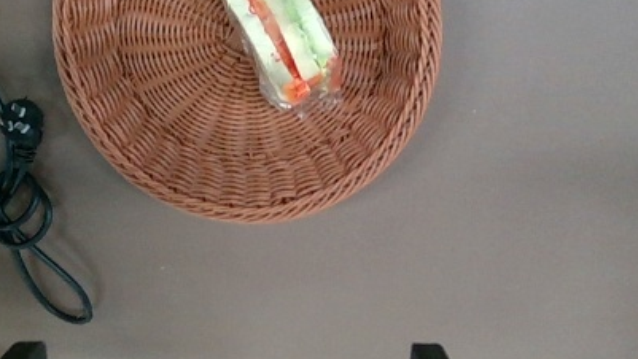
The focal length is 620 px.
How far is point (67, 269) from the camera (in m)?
0.60
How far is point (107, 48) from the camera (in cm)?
50.5
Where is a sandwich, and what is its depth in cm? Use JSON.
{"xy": [272, 18], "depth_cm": 41.4}
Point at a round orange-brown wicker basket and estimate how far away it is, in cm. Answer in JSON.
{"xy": [132, 84], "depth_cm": 52.2}
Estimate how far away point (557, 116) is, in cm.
52.4
